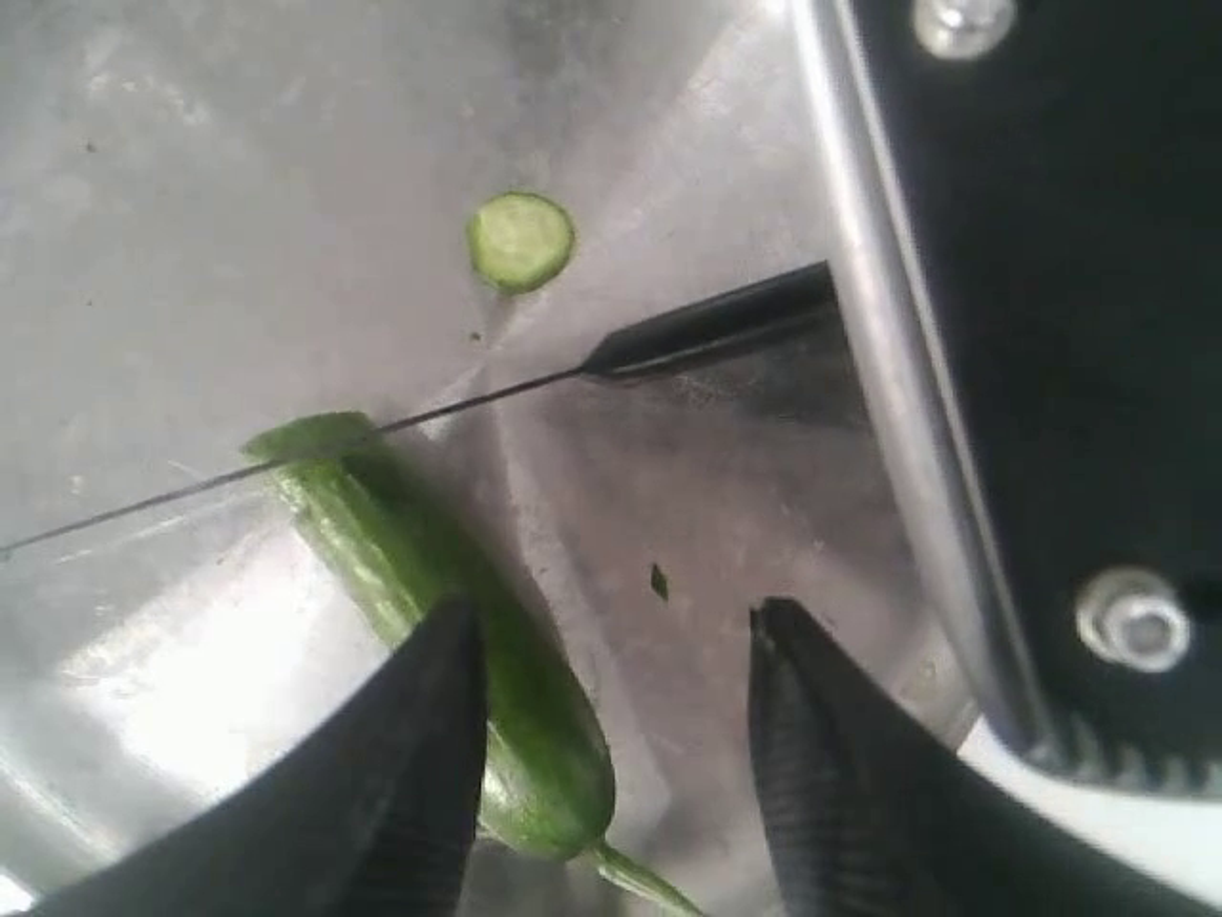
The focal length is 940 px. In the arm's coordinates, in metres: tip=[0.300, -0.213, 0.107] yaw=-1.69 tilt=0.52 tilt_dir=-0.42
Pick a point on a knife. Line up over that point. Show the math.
Knife: at (711, 329)
Where the gripper would land: (550, 618)
Offset right in the image ~ 0.035 m
Offset up in the image ~ 0.064 m
Image right, in the arm's axes = (cos(yaw), sin(yaw)) = (cos(-1.69), sin(-1.69)) = (-0.119, -0.993)
Image up, in the arm's axes = (-sin(yaw), cos(yaw)) = (0.993, -0.119)
Move = offset right * image right + offset up * image up = 0.035 * (-0.119, -0.993) + 0.064 * (0.993, -0.119) = (0.059, -0.042) m
New position = tip + move = (0.300, -0.213) + (0.059, -0.042) = (0.359, -0.255) m
Length of the move = sqrt(0.059**2 + (-0.042)**2) = 0.072 m
Lined up before the move (within 0.02 m)? 0.072 >= 0.02, so no
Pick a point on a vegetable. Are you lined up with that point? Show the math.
Vegetable: at (455, 558)
Where the gripper would land: (550, 618)
Offset right in the image ~ -0.021 m
Offset up in the image ~ 0.013 m
Image right, in the arm's axes = (cos(yaw), sin(yaw)) = (cos(-1.69), sin(-1.69)) = (-0.119, -0.993)
Image up, in the arm's axes = (-sin(yaw), cos(yaw)) = (0.993, -0.119)
Move = offset right * image right + offset up * image up = -0.021 * (-0.119, -0.993) + 0.013 * (0.993, -0.119) = (0.015, 0.019) m
New position = tip + move = (0.300, -0.213) + (0.015, 0.019) = (0.315, -0.194) m
Length of the move = sqrt(0.015**2 + 0.019**2) = 0.024 m
Lined up (within 0.02 m)? 0.024 >= 0.02, so no
